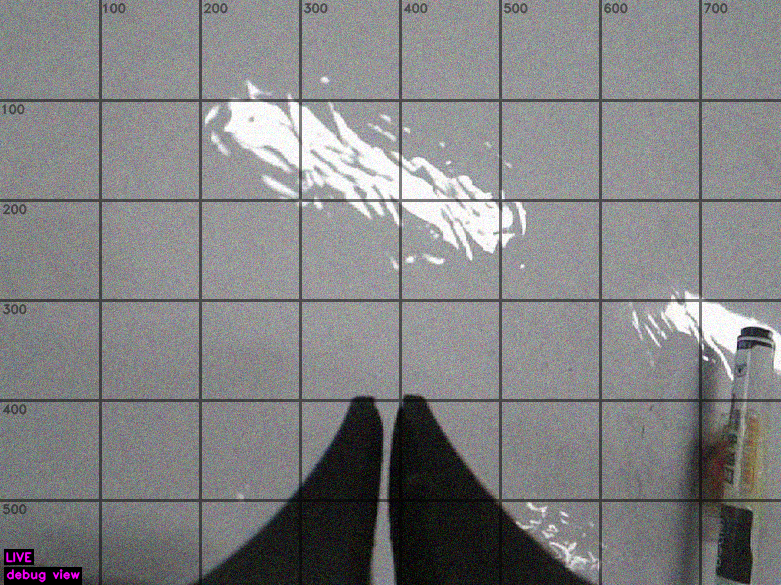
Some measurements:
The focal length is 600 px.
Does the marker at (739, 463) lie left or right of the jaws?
Right
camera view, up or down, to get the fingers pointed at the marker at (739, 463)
Down
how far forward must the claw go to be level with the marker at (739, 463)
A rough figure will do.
11cm
